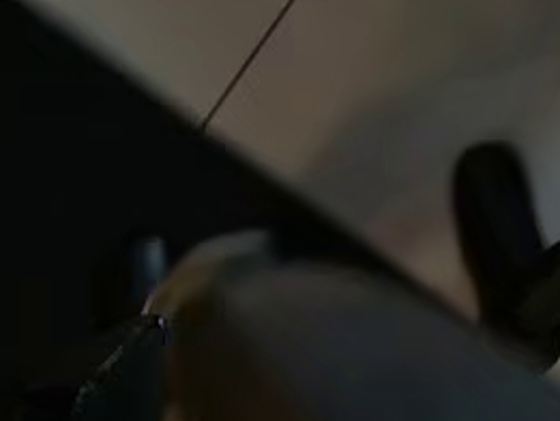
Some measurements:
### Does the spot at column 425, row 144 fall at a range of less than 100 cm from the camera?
Yes.

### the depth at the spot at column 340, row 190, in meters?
0.657 m from the camera.

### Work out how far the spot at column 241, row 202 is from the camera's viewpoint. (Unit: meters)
Looks like 0.603 m.

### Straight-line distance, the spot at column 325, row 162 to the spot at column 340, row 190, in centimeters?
~2.4 cm

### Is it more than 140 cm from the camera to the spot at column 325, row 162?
No.

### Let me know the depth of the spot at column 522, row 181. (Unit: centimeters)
The camera is 67.4 cm from the spot at column 522, row 181.

